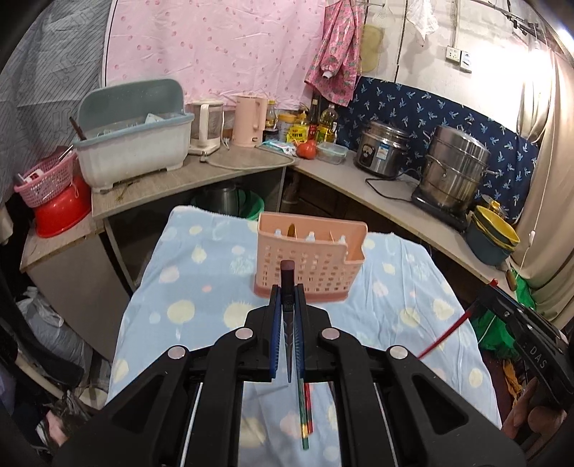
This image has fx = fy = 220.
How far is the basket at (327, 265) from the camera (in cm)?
36.7
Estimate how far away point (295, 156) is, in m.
1.028
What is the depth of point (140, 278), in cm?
69.3
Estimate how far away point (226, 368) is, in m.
0.054
